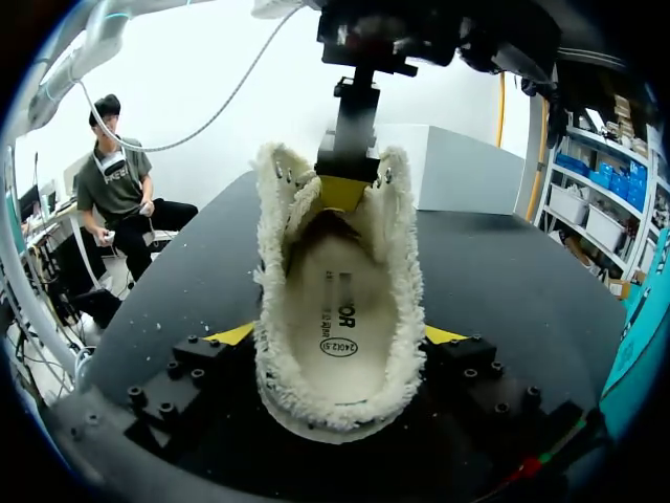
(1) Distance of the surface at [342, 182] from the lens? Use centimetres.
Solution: That's 10.2 centimetres.
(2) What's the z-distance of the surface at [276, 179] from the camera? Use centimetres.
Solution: 11.3 centimetres, roughly.
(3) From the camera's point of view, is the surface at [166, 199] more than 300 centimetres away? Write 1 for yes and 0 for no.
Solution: 0
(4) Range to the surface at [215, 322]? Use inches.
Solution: About 5.0 inches from the camera.
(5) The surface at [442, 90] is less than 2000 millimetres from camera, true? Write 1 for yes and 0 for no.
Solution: 1
